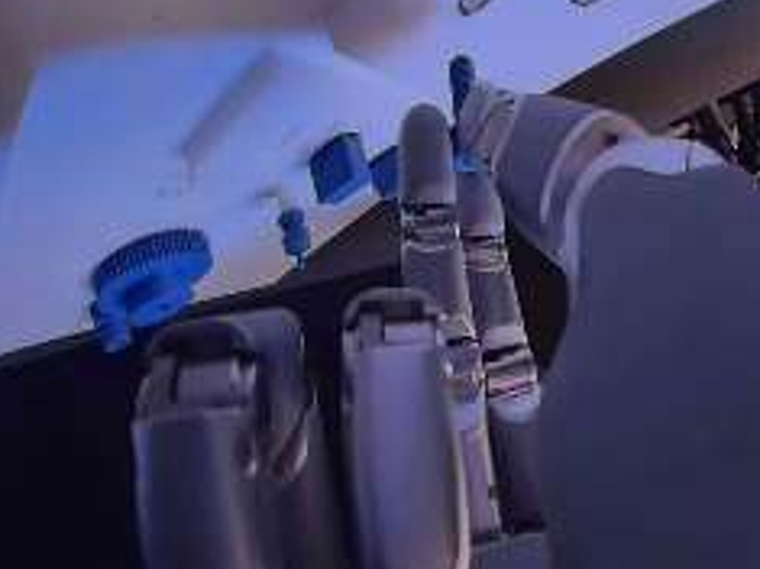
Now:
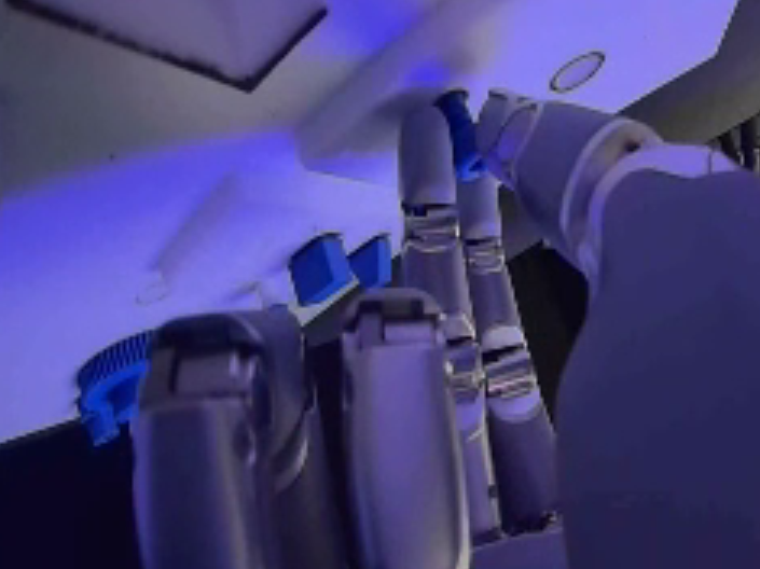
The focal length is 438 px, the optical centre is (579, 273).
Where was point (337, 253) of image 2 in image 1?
[358, 156]
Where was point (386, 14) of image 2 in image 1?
out of view
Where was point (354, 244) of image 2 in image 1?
[374, 150]
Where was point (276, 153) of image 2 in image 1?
[308, 33]
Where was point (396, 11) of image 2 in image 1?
out of view
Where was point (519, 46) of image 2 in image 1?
out of view
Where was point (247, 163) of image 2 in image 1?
[280, 40]
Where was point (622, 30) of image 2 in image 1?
out of view
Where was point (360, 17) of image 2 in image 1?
out of view
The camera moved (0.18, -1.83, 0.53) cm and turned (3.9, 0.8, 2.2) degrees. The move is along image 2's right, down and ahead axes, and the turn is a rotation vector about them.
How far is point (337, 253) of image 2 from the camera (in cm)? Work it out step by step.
Same point in image 1: (358, 156)
Lens distortion: too large to triangulate
Depth by eye: about 15.9 cm
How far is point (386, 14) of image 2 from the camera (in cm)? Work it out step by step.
Same point in image 1: out of view, so can't triangulate
Depth by eye: about 8.2 cm
